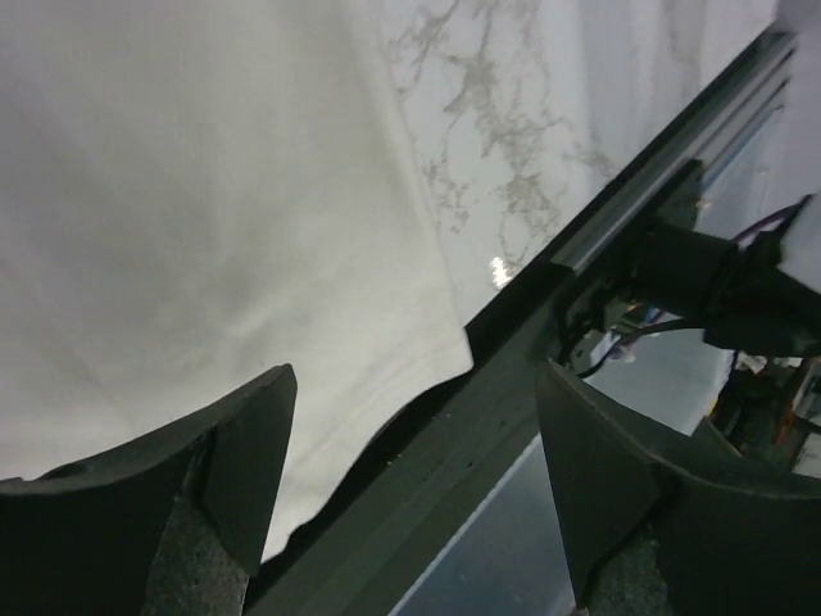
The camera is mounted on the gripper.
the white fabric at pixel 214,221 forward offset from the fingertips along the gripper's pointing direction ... 4.3 centimetres
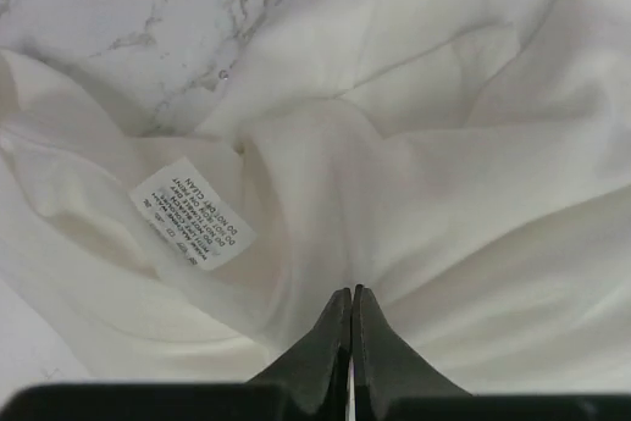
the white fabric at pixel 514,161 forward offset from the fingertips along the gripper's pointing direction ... 5.1 centimetres
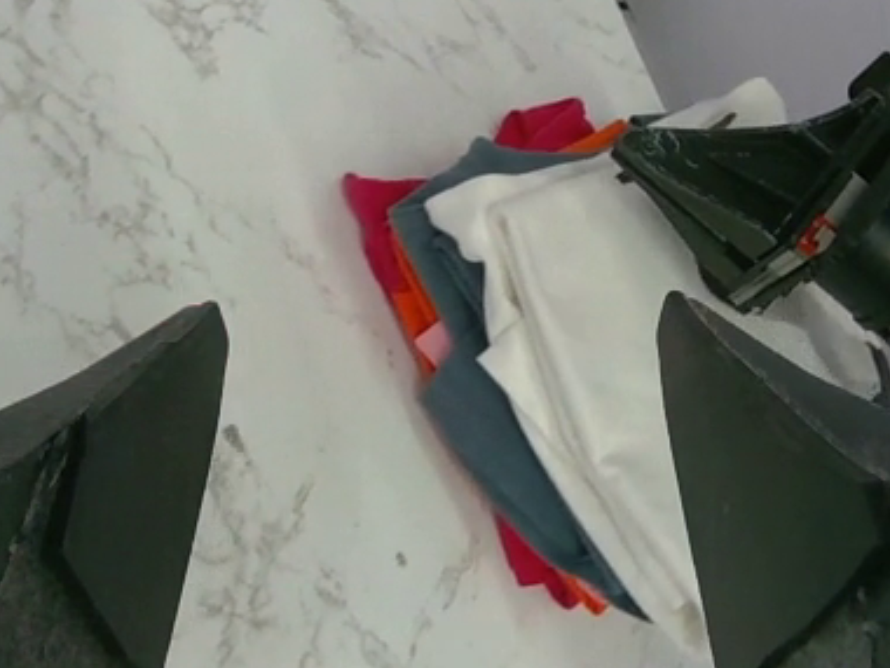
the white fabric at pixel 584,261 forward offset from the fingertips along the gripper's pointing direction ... 16.9 centimetres
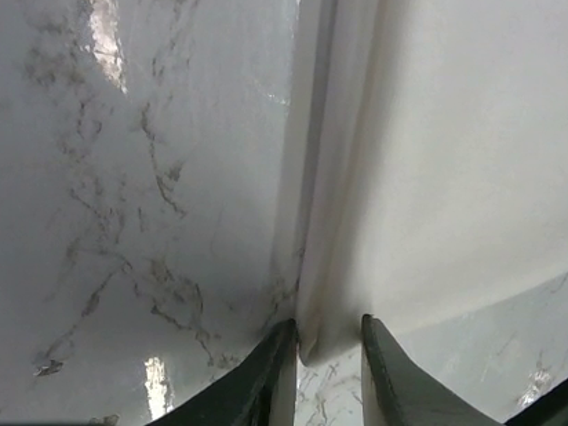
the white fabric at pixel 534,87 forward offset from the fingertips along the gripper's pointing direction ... 6.2 centimetres
